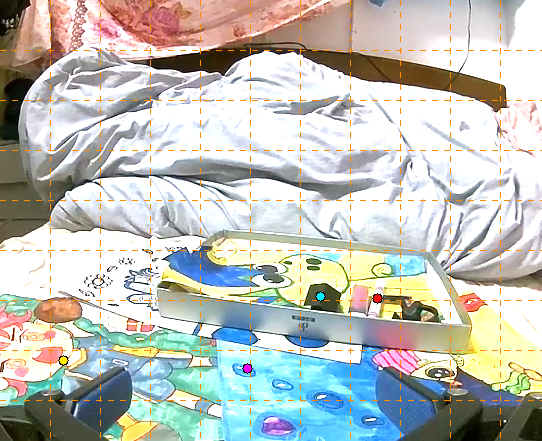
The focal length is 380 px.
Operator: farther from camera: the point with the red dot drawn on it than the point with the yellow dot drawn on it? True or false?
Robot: True
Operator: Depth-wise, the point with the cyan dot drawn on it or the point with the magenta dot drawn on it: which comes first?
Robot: The point with the magenta dot drawn on it
